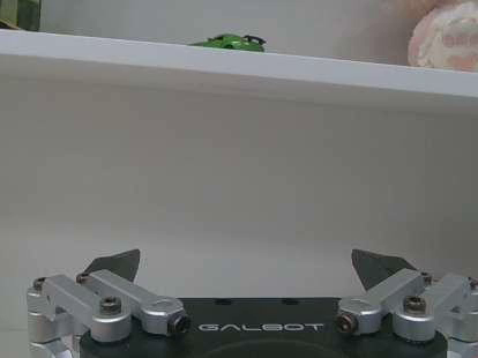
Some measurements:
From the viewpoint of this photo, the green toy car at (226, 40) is forty centimetres away.
